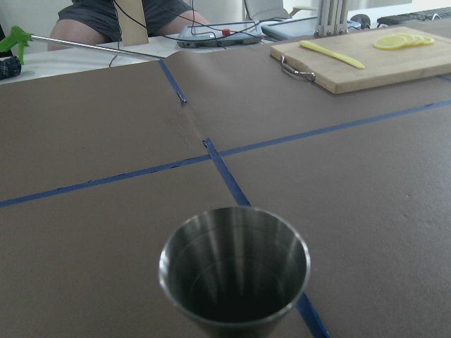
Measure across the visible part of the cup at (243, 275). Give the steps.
Actual size ≈ 6.9 cm
Endpoints: (184, 223), (286, 312)
Size in the image = sqrt((286 - 184)^2 + (312 - 223)^2) = 135 px
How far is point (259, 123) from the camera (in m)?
0.424
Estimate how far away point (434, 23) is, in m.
0.803
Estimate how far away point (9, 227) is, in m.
0.293
